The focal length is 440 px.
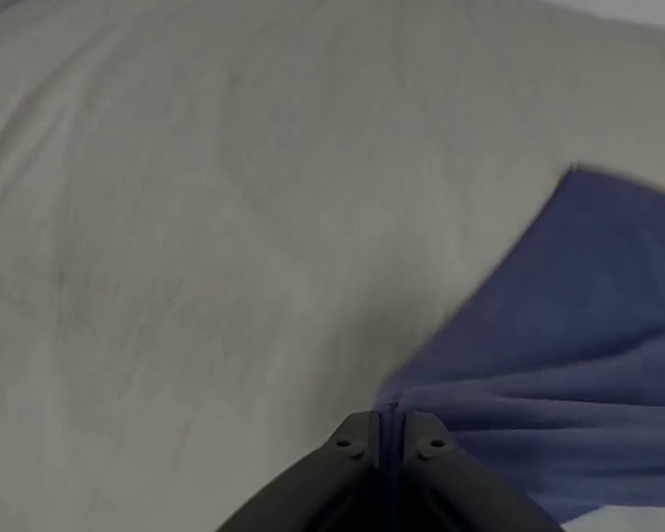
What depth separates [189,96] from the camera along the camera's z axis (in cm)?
41.4

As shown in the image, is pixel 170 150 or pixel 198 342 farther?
pixel 170 150

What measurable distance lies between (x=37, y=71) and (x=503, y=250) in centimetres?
58.8

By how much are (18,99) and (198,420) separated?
0.45m

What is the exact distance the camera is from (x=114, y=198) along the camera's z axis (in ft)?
1.08

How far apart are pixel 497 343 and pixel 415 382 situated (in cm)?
5.5

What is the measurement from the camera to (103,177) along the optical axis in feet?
1.12

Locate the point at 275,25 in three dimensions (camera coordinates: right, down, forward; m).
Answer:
(-0.086, -0.322, 0.537)

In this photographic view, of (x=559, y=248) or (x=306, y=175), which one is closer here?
(x=559, y=248)

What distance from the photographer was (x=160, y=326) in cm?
26.4

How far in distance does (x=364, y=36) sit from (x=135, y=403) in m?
0.49

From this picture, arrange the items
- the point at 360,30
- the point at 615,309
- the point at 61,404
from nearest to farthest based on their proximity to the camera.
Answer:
the point at 61,404 → the point at 615,309 → the point at 360,30

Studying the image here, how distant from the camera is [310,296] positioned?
0.913 feet

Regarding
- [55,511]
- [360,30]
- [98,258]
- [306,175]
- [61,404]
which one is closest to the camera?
[55,511]

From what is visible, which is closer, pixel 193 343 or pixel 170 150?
pixel 193 343

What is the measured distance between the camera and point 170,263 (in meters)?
0.29

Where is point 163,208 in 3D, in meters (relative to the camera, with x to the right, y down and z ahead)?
(-0.130, -0.042, 0.322)

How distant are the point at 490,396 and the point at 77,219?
0.32m

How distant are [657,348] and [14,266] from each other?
0.46 m

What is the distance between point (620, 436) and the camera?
7.80 inches

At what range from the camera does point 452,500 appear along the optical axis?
72mm

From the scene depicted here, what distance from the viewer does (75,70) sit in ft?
1.50

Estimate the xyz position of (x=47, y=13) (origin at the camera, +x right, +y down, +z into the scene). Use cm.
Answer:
(-53.1, -42.9, 60.7)
